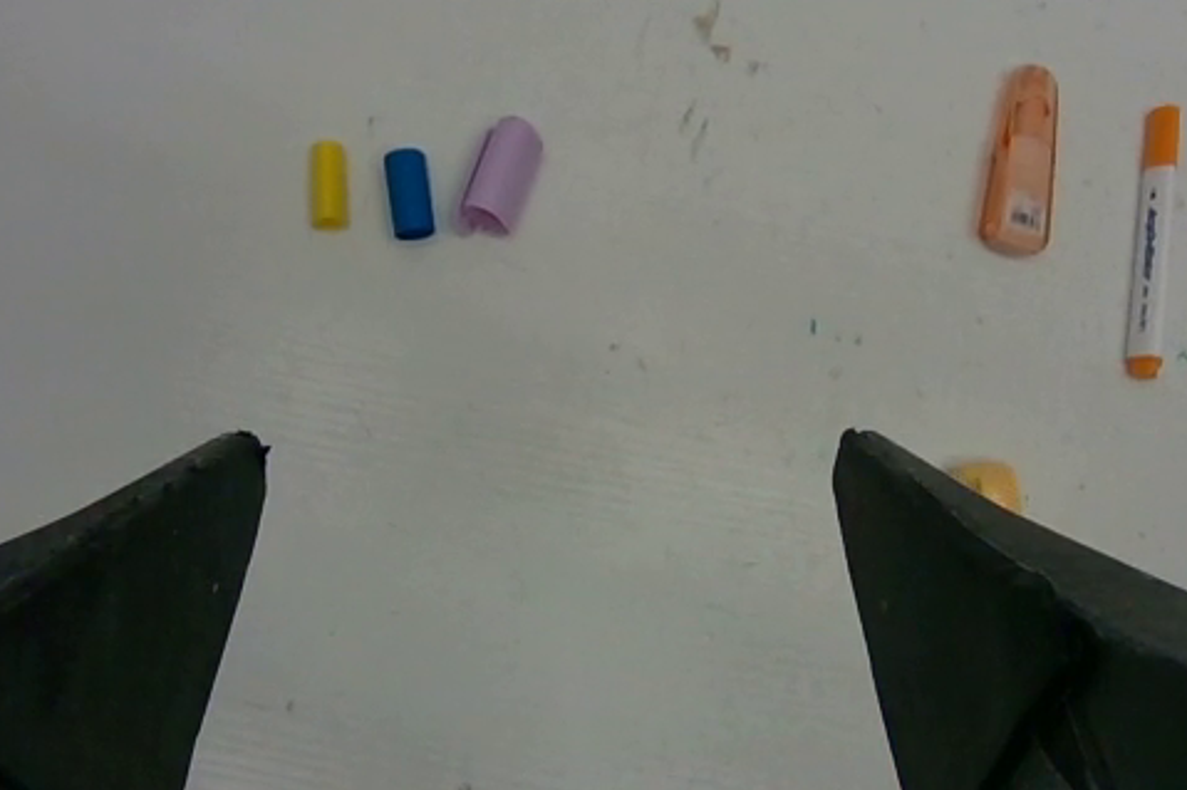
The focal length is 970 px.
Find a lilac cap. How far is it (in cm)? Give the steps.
Location: (514, 149)
Edges: (483, 228), (524, 119)
Size in the image = sqrt((524 - 483)**2 + (228 - 119)**2) = 116 px
Real size ~ 4.3 cm
Depth = focal length * real size / size in the image = 970 * 4.3 / 116 = 36.0 cm
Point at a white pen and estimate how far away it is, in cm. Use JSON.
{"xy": [1158, 167], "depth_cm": 40.6}
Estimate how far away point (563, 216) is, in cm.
36.4
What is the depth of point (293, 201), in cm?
34.9
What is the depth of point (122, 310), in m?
0.329
